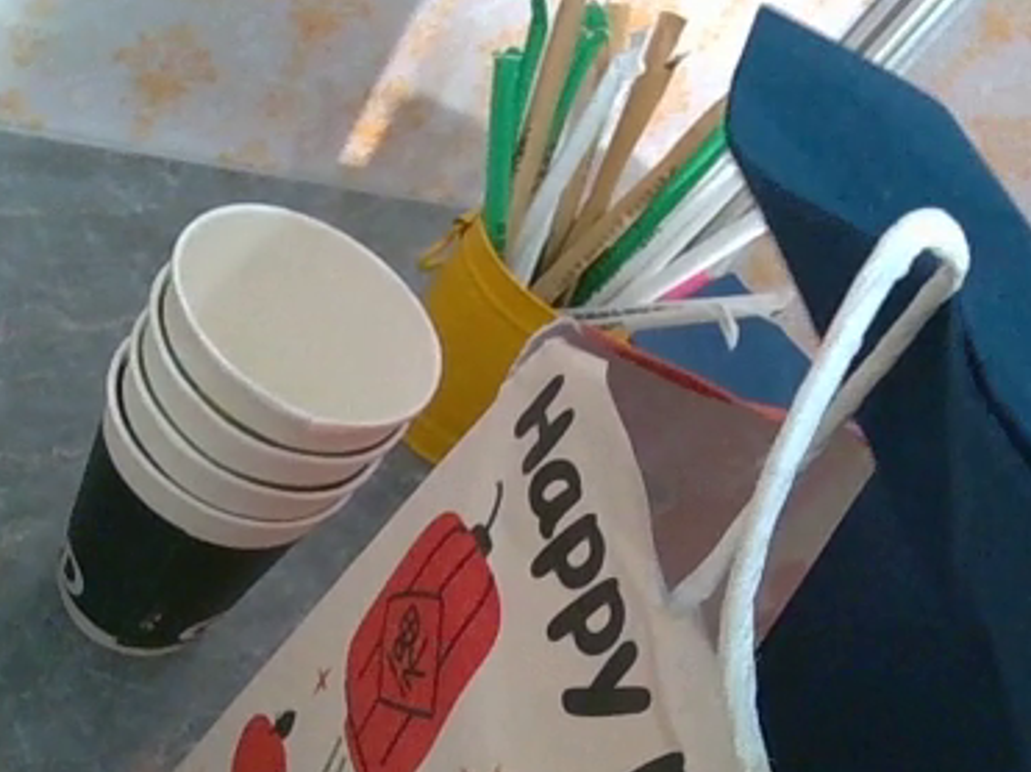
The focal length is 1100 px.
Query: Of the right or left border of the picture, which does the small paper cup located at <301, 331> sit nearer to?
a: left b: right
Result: a
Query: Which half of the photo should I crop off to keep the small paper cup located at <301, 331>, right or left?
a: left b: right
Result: b
